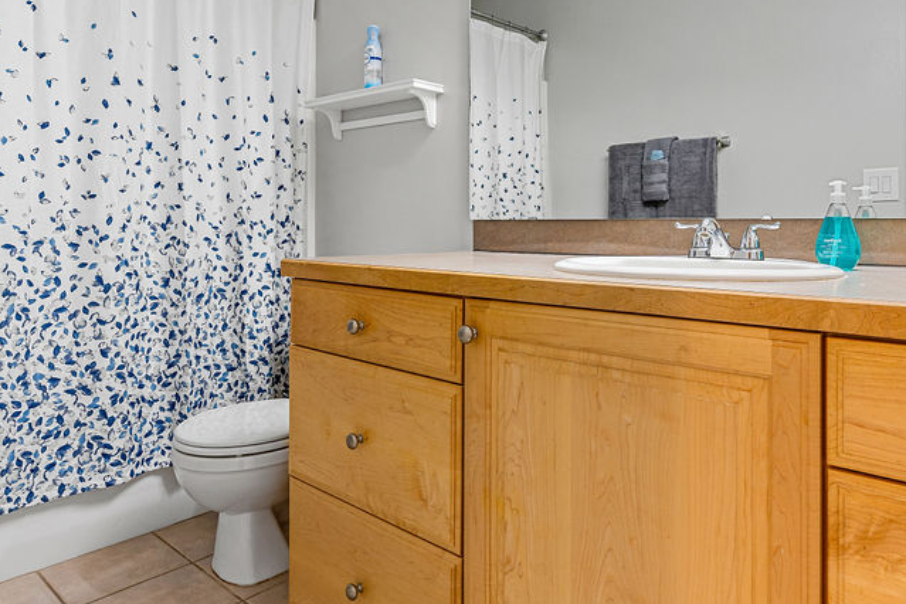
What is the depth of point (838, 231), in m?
1.263
